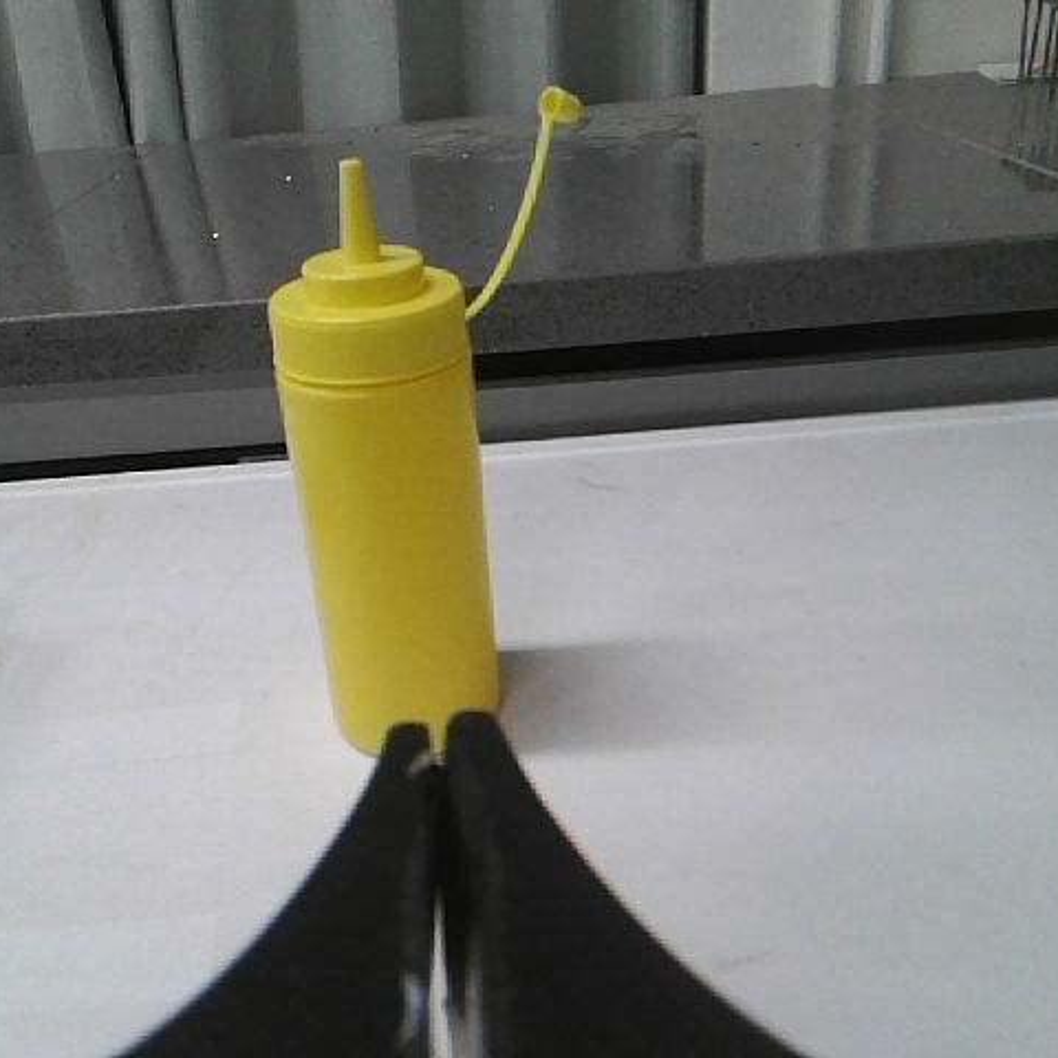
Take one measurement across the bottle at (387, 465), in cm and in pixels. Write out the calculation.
Physical span ≈ 18.0 cm
Endpoints: (364, 750), (405, 247)
Apparent span = √((405 - 364)² + (750 - 247)²) = 505 px
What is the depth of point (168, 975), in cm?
32.3
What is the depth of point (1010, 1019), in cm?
28.5
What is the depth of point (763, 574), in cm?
48.9
